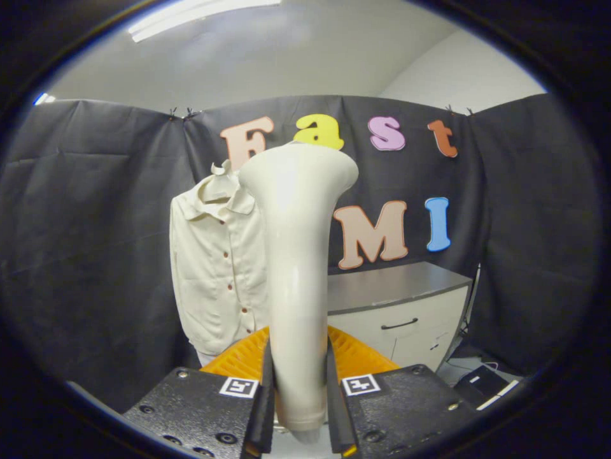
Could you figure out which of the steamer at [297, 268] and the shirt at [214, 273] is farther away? the shirt
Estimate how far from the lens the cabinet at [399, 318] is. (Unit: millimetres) 496 millimetres
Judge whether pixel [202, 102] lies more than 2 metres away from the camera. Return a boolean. false
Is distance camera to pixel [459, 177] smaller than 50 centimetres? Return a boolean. false
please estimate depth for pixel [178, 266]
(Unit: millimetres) 551 millimetres
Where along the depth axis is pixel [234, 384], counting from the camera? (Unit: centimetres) 5.7 centimetres
